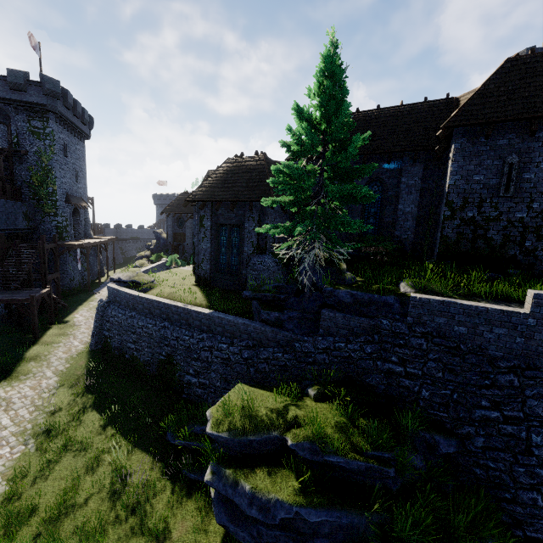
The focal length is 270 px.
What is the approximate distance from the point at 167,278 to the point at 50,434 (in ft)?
38.1

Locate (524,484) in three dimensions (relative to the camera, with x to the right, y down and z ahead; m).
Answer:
(7.02, 5.89, 7.52)

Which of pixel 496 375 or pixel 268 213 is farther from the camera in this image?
pixel 268 213

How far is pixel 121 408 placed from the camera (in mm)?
13180

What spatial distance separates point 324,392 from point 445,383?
380cm

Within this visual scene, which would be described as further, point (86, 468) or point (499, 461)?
point (86, 468)

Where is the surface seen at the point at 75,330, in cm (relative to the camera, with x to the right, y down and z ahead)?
(-1575, 473, 2177)

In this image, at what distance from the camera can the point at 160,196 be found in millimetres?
79438

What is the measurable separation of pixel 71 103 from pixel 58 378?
32318mm

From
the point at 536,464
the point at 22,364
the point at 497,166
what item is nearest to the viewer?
the point at 536,464

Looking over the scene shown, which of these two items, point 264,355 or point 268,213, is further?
point 268,213

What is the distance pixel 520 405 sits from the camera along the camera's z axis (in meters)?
7.75

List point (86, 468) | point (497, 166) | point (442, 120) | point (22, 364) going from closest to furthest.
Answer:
point (86, 468) < point (497, 166) < point (442, 120) < point (22, 364)

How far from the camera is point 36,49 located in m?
28.2

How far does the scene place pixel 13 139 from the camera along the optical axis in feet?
93.5

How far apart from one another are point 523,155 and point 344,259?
8.64 m

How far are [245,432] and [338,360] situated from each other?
13.6 ft

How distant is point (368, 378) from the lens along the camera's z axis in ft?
31.2

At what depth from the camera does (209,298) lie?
16.3 m

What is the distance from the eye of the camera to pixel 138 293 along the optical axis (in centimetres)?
1625

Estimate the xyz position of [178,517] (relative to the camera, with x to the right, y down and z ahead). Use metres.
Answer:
(-2.95, 7.84, 8.63)

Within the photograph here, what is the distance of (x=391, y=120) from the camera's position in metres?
16.2

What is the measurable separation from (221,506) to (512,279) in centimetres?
1171
